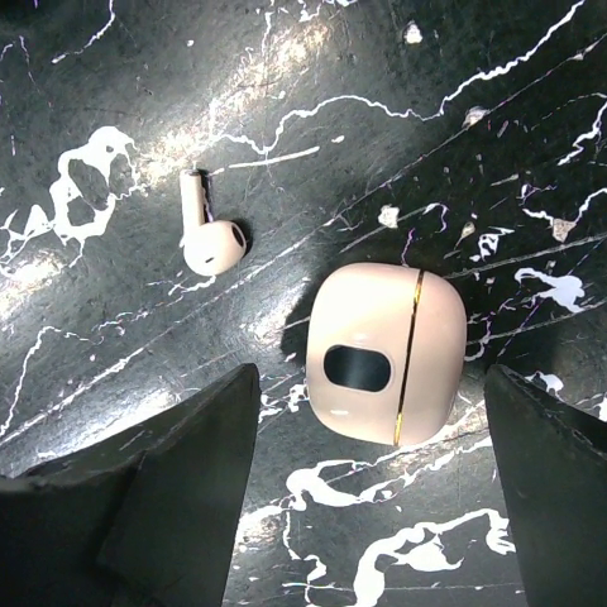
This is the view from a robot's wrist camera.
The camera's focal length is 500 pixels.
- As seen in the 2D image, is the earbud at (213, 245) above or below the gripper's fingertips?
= above
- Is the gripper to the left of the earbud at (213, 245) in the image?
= no
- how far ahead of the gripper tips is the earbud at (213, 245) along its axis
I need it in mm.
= 27
